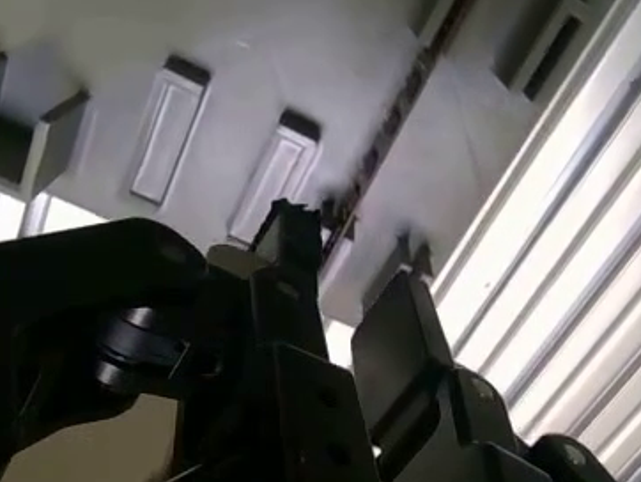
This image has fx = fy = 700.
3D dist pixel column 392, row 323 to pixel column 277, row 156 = 0.147 metres
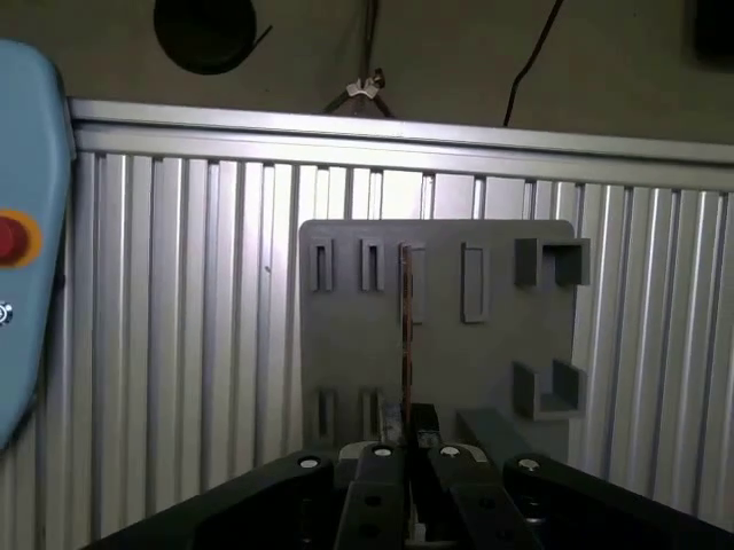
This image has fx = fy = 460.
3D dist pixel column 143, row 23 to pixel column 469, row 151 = 1.084 metres
